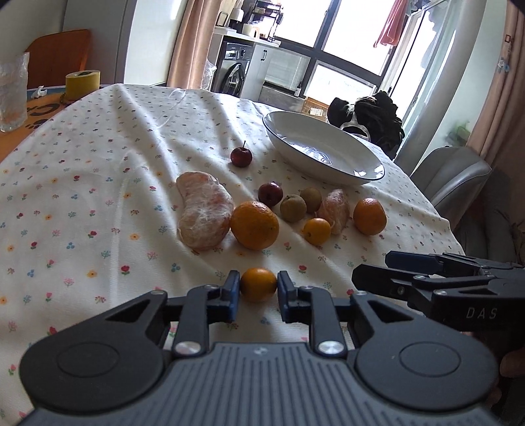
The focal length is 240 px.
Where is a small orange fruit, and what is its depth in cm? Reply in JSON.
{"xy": [254, 223], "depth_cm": 18.2}
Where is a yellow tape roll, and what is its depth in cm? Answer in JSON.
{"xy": [81, 83], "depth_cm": 32.7}
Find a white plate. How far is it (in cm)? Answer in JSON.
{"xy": [323, 151], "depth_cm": 40.0}
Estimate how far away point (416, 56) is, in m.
1.430
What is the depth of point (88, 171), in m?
0.203
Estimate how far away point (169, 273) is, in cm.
15.9
